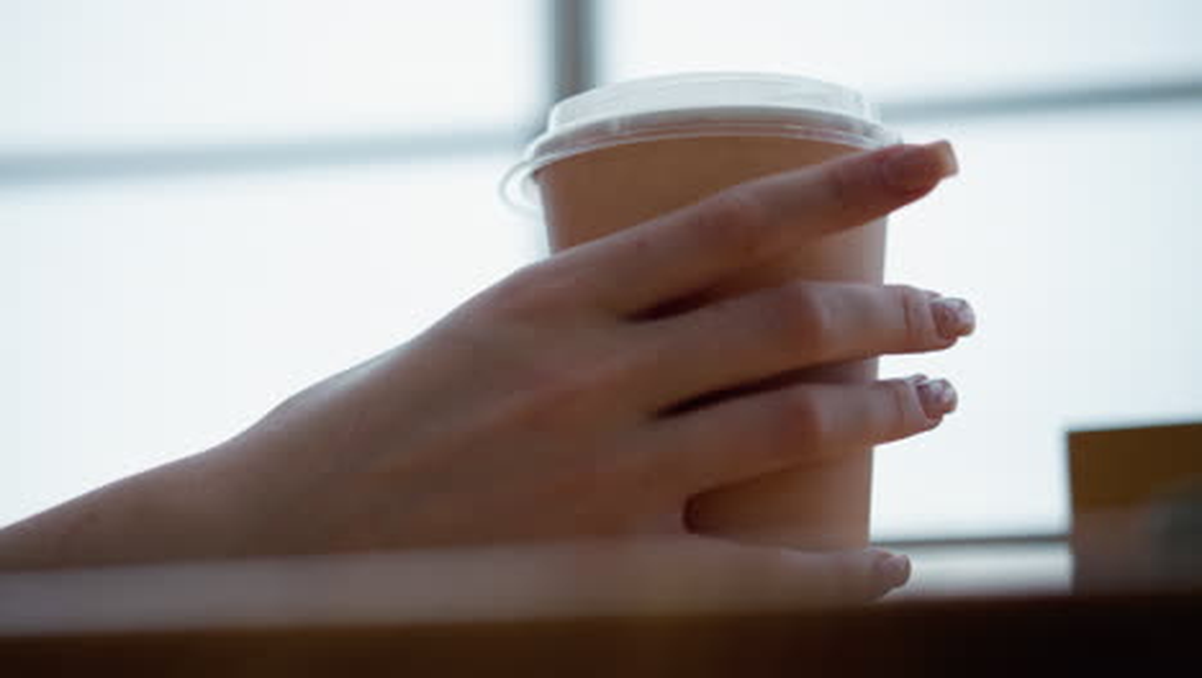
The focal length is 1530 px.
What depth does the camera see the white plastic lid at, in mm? 345 mm
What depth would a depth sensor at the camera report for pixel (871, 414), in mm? 330 mm
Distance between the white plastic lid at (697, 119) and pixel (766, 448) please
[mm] 78 mm
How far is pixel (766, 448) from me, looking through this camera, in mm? 317 mm
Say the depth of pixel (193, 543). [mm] 336 mm
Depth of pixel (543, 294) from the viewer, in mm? 317 mm
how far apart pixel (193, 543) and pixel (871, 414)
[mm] 151 mm
